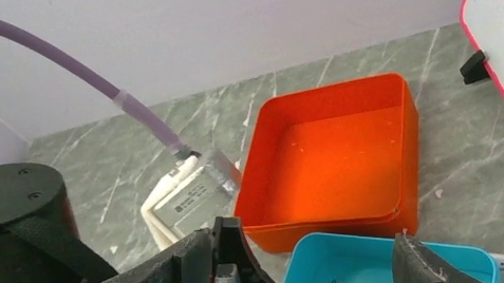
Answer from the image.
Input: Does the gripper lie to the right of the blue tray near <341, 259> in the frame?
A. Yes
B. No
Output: B. No
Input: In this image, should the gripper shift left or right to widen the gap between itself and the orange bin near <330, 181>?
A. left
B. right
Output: A. left
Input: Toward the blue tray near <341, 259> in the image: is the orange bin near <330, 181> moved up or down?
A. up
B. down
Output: B. down
